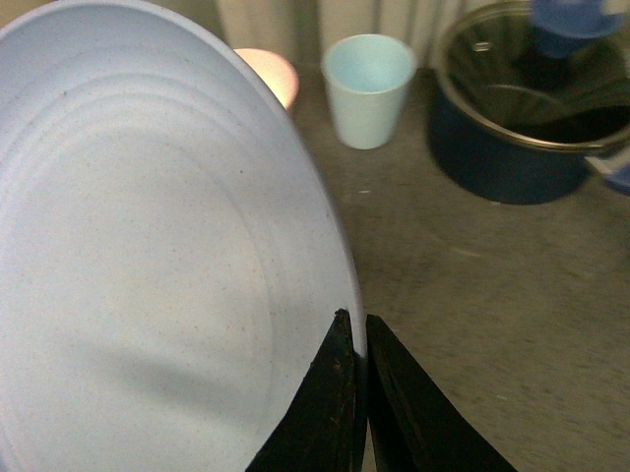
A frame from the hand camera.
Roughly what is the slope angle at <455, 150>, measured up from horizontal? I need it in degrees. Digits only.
88
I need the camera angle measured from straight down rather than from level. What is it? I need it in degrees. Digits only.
28
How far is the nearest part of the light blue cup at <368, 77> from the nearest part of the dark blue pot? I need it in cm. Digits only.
2.4
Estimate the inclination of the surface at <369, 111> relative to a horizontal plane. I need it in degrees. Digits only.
85
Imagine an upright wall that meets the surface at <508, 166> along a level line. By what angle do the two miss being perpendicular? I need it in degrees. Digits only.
87
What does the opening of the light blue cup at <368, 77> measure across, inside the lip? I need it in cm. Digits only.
7.6
